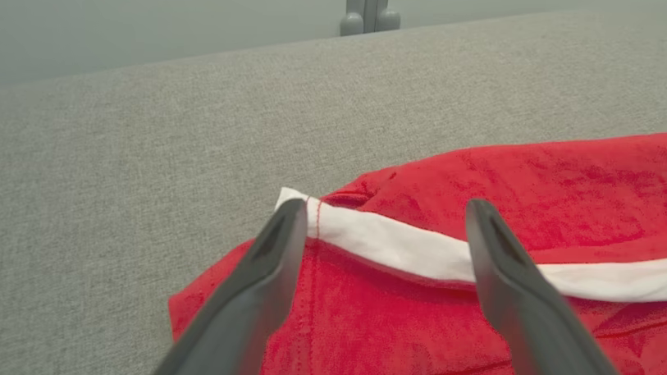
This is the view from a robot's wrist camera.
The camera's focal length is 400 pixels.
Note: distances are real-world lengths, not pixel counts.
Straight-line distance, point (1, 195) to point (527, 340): 27.3 centimetres.
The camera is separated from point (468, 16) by 70.6 centimetres.
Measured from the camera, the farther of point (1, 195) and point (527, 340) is point (1, 195).
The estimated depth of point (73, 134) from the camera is 26.5 centimetres.
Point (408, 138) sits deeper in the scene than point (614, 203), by 7.6 centimetres.
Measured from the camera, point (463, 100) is 29.0 centimetres away.
